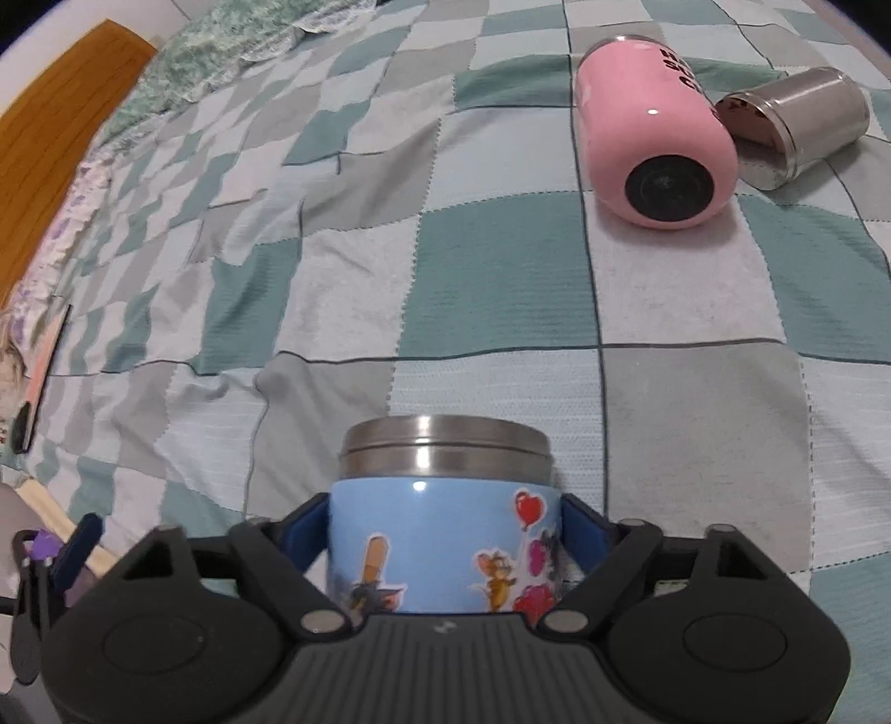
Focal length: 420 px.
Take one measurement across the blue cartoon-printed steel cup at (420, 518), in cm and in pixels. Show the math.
True size: about 6.7 cm
Edges: (331, 518), (560, 519)
Size in pixels = sqrt((560 - 331)^2 + (519 - 518)^2) = 229 px
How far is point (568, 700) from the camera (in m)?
0.041
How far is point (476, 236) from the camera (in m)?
0.223
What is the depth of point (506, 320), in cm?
19.9
